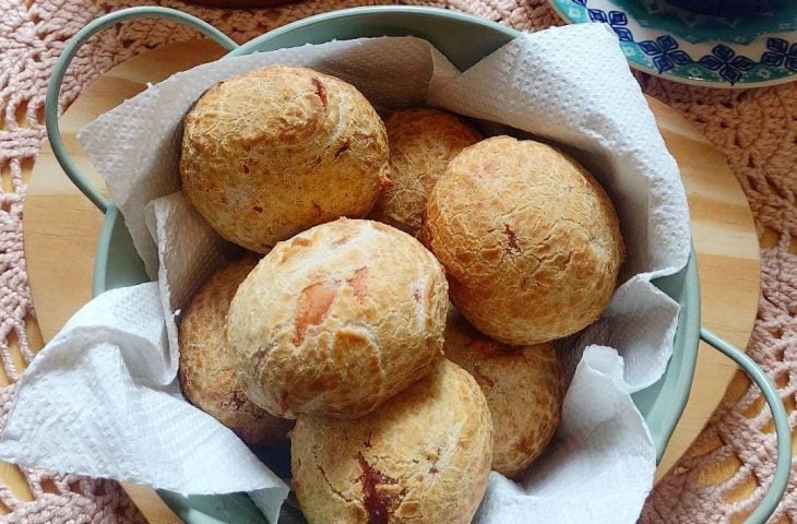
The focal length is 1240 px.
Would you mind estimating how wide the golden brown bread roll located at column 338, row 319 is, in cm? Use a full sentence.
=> A gripper closing on the golden brown bread roll located at column 338, row 319 needs an opening of about 6.3 cm.
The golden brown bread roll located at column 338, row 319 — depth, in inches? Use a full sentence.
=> The golden brown bread roll located at column 338, row 319 is at a depth of 13.4 in.
